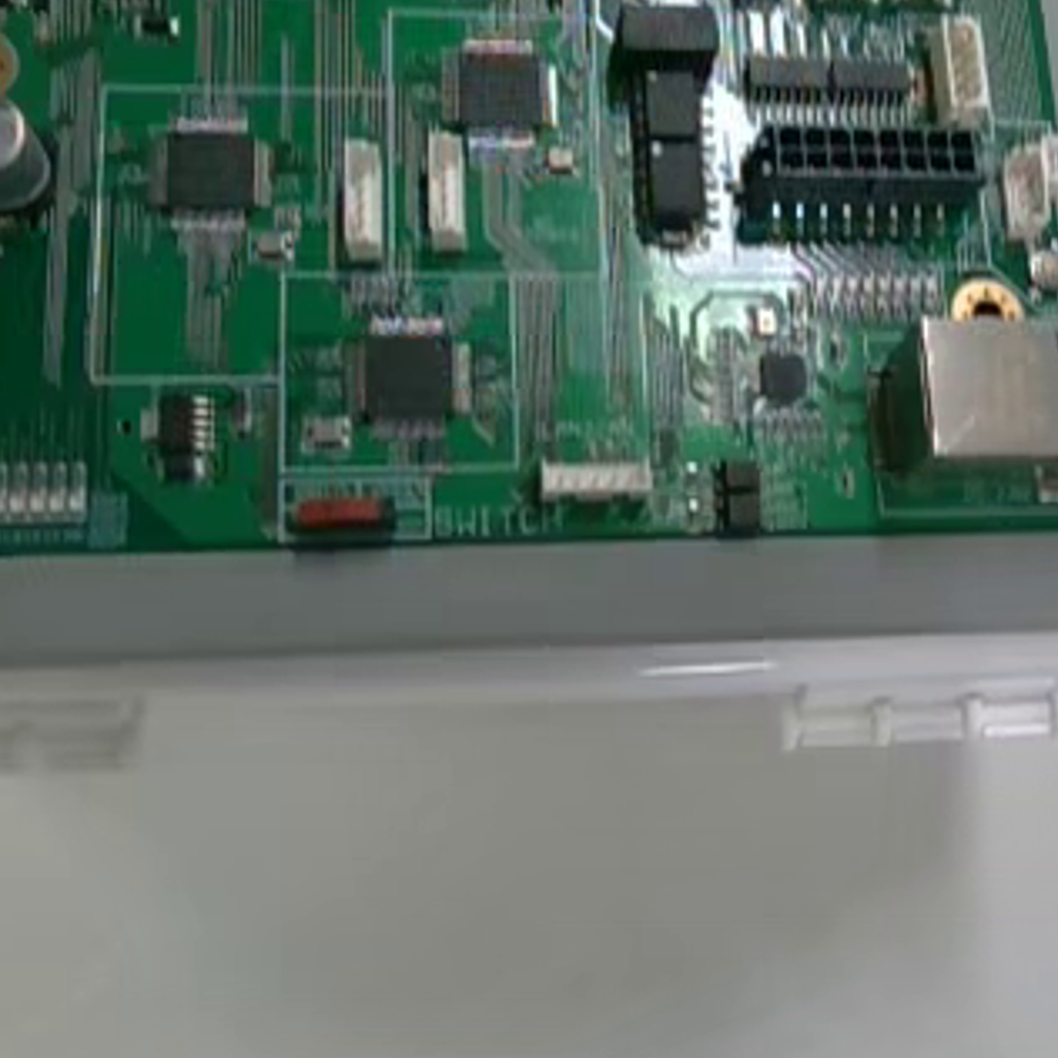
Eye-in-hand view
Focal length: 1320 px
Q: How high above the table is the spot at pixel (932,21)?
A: 16.1 centimeters
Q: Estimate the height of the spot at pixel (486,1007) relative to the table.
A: 0.0 centimeters
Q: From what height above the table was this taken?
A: 30.3 centimeters
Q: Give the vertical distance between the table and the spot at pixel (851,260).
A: 15.9 centimeters
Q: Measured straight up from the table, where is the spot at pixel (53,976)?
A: 0.0 centimeters
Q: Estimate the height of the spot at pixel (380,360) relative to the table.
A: 16.0 centimeters
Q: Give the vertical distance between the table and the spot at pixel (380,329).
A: 16.0 centimeters
